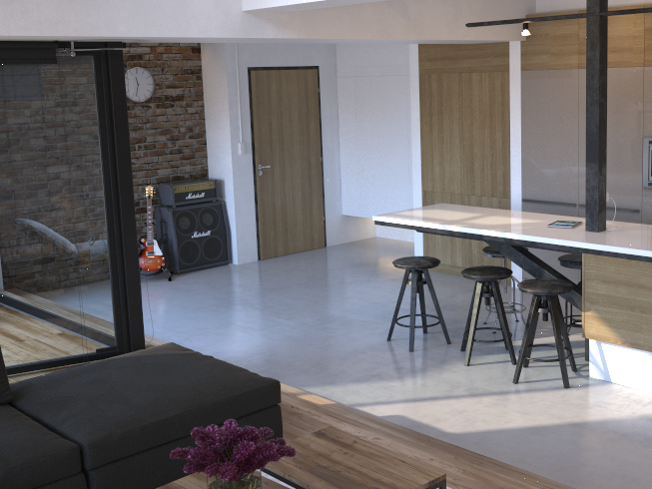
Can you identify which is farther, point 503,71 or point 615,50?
point 503,71

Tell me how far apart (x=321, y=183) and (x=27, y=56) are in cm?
538

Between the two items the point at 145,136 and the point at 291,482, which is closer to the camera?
the point at 291,482

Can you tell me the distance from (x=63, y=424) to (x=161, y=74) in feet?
20.0

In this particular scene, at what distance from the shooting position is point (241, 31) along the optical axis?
5695mm

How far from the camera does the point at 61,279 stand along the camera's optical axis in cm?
582

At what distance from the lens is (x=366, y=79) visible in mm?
10002

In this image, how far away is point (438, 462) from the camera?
4107mm

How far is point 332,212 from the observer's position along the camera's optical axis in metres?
10.6

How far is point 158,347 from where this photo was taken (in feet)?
15.9

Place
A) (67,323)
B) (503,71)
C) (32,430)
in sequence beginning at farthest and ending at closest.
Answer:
(503,71) > (67,323) > (32,430)

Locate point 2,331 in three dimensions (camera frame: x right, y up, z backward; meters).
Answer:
(-2.03, -0.55, -5.72)

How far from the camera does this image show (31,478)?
3539 mm

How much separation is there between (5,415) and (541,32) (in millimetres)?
5451

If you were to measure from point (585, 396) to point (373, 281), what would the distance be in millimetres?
3526

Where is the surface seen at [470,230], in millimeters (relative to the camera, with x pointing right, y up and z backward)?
(1015, 102, -6154)

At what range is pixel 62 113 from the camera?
18.6ft

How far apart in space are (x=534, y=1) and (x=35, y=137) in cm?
444

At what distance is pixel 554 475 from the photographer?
14.3 feet

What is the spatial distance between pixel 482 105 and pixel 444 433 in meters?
4.03

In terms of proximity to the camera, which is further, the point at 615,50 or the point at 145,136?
the point at 145,136

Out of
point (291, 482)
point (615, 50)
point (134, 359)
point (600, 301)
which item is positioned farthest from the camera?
point (615, 50)

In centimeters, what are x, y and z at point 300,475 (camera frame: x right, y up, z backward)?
(-9, -84, -324)
